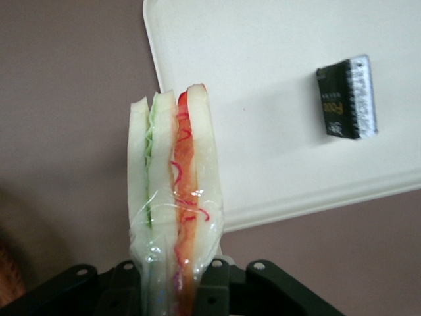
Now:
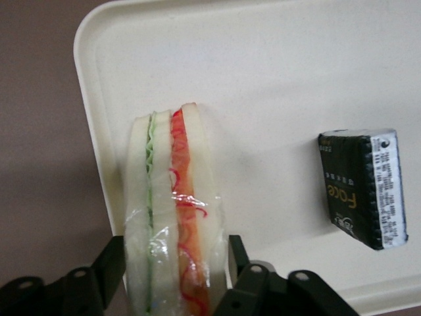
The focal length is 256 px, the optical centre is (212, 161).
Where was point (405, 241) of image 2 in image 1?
[375, 133]
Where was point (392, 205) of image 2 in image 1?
[366, 107]
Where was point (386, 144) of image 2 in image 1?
[361, 64]
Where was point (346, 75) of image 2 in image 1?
[337, 22]
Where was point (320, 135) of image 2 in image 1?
[318, 69]
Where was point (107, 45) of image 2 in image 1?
[164, 7]
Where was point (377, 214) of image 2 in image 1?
[355, 113]
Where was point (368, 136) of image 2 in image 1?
[349, 59]
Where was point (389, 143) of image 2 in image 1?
[363, 64]
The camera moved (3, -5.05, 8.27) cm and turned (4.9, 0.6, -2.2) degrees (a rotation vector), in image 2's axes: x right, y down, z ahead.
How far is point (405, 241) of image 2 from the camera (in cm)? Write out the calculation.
In image 1: (375, 133)
Lens distortion: small
Corrected for the turn = (375, 133) rotated by (-4.9, -0.6, 2.2) degrees = (371, 161)
Parallax in y = 161 - 241 = -80 px
Pixels from centre = 161 - 161 = 0 px
Depth = (focal length * move down - pixels from centre * move ahead) / parallax = (256 * (-5.05) - 0 * 8.27) / (-80) = (-1292.8 - 0) / (-80) = -1292.8 / (-80) = 16.2 cm
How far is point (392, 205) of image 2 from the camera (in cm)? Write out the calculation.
In image 1: (366, 107)
Lens distortion: small
Corrected for the turn = (366, 107) rotated by (-4.9, -0.6, 2.2) degrees = (362, 136)
Parallax in y = 136 - 205 = -69 px
Pixels from centre = 136 - 161 = -25 px
Depth = (focal length * move down - pixels from centre * move ahead) / parallax = (256 * (-5.05) - (-25) * 8.27) / (-69) = (-1292.8 - (-206.75)) / (-69) = -1086.05 / (-69) = 15.7 cm
